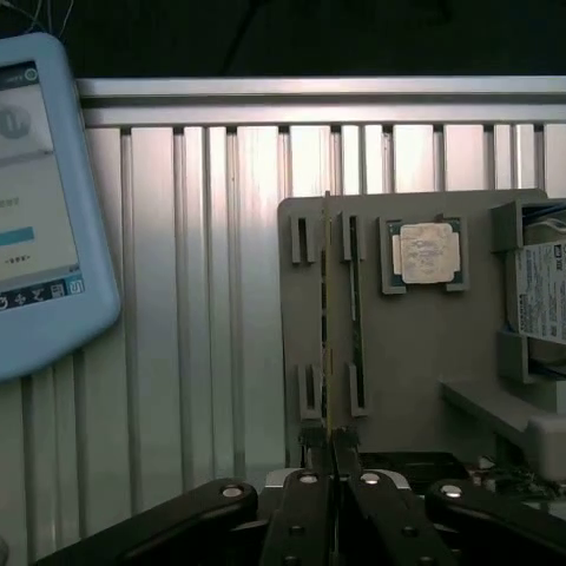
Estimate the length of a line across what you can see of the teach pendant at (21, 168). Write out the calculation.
True size ≈ 23.0 cm
Edges: (21, 35), (21, 374)
Apparent size = 374 - 35 = 339 px
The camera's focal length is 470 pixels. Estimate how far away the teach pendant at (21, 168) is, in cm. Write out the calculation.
Depth = focal length × true size / apparent size = 470 × 23.0 / 339 = 31.9 cm
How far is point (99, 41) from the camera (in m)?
1.174
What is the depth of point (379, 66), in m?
1.180
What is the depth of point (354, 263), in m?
0.326
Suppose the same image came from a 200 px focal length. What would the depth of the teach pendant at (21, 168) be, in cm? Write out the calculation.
Depth = focal length × true size / apparent size = 200 × 23.0 / 339 = 13.6 cm
